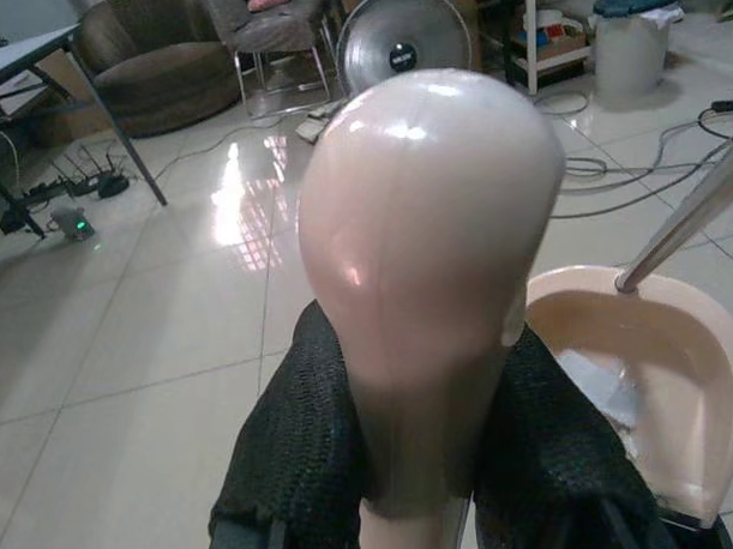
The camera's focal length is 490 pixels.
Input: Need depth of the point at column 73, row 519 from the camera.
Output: Seen from the camera, the point at column 73, row 519 lies at a depth of 34.6 in.
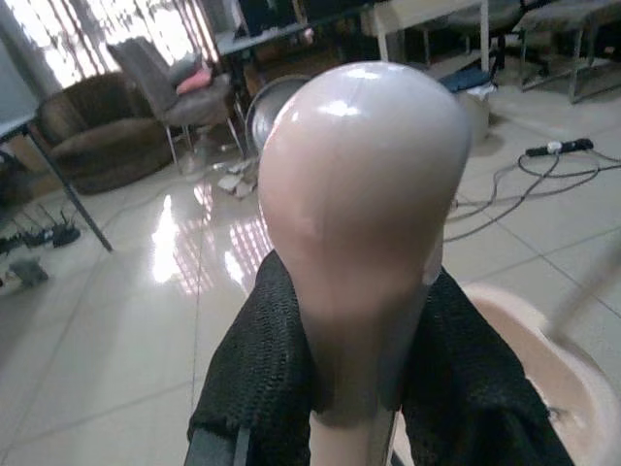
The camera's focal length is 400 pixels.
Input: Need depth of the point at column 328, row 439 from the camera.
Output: Seen from the camera, the point at column 328, row 439 lies at a depth of 3.2 in.
